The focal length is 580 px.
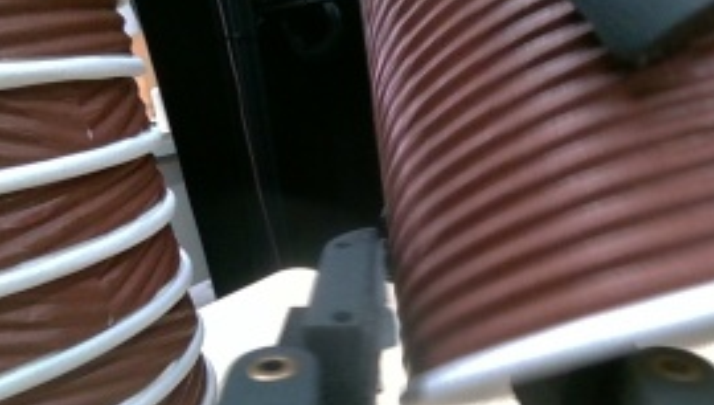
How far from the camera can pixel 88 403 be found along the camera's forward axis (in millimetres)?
94

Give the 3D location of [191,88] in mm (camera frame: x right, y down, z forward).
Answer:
(-366, -251, 1318)

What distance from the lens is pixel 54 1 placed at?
0.093 metres

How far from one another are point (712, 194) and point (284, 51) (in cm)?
124.7

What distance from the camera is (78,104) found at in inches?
3.72

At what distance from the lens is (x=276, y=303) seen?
1.895 ft

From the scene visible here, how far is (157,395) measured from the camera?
10.4cm

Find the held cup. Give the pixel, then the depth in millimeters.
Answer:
(643, 173), 65 millimeters

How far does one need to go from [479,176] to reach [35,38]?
0.226 feet

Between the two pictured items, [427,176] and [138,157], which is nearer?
[427,176]

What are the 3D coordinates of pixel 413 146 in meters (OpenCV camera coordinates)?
(0.009, -0.008, 0.088)

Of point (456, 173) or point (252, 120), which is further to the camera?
point (252, 120)

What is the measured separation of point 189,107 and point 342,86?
14.55 inches

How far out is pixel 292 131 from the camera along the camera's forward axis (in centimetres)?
129.2

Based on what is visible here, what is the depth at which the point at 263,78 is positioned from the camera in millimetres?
1288

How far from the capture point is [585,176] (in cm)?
6.8

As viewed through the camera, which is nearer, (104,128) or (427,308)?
(427,308)

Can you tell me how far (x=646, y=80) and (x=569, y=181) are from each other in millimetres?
16
